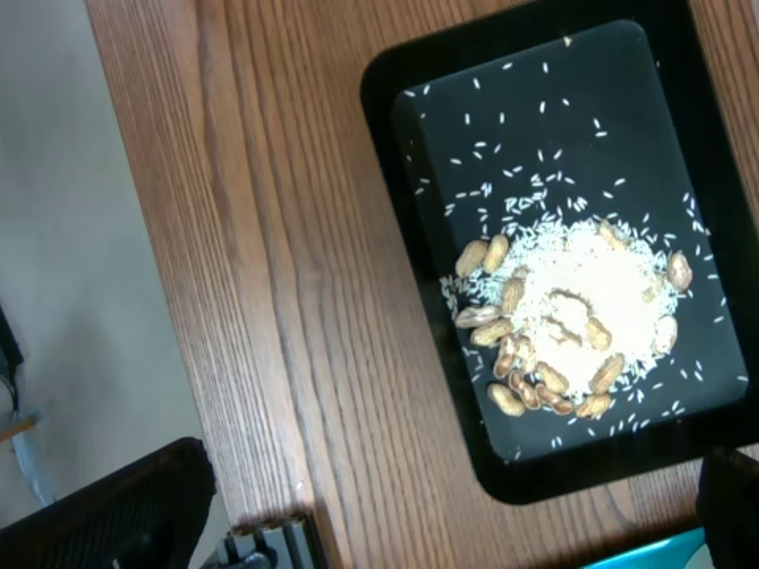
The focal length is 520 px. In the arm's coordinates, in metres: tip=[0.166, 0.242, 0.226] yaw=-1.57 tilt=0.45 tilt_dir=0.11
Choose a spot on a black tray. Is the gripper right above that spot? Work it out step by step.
Black tray: at (530, 468)
Going straight down, the gripper lands at: (473, 335)
Offset right in the picture ~ 0.037 m
Offset up in the picture ~ -0.085 m
Picture right, in the arm's axes = (cos(yaw), sin(yaw)) = (cos(-1.57), sin(-1.57)) = (0.001, -1.000)
Picture up, in the arm's axes = (-sin(yaw), cos(yaw)) = (1.000, 0.001)
Move = offset right * picture right + offset up * picture up = 0.037 * (0.001, -1.000) + (-0.085) * (1.000, 0.001) = (-0.085, -0.037) m
Target = tip + move = (0.166, 0.242) + (-0.085, -0.037) = (0.081, 0.205) m
Length of the move = sqrt((-0.085)**2 + (-0.037)**2) = 0.093 m
Lined up (within 0.02 m)? 0.093 >= 0.02, so no
